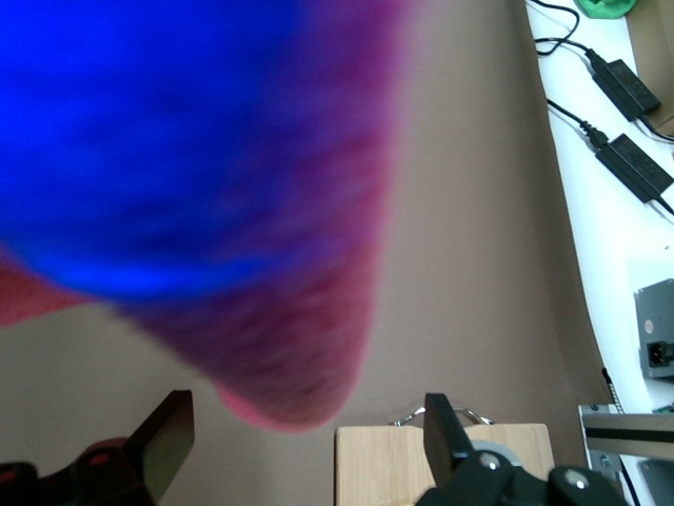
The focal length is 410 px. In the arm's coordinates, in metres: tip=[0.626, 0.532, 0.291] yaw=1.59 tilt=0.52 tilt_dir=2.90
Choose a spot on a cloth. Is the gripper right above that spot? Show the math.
Cloth: at (301, 358)
Going straight down, the gripper lands at: (292, 412)
Gap right in the picture ~ 0.003 m
Gap up in the picture ~ 0.035 m
Picture right, in the arm's axes = (cos(yaw), sin(yaw)) = (cos(1.59), sin(1.59)) = (-0.019, 1.000)
Picture up, in the arm's axes = (-sin(yaw), cos(yaw)) = (-1.000, -0.019)
Move = gap right * picture right + gap up * picture up = 0.003 * (-0.019, 1.000) + 0.035 * (-1.000, -0.019) = (-0.035, 0.002) m
Target = tip + move = (0.626, 0.532) + (-0.035, 0.002) = (0.591, 0.534) m
Length of the move = sqrt((-0.035)**2 + 0.002**2) = 0.035 m
Lined up (within 0.02 m)? 0.035 >= 0.02, so no
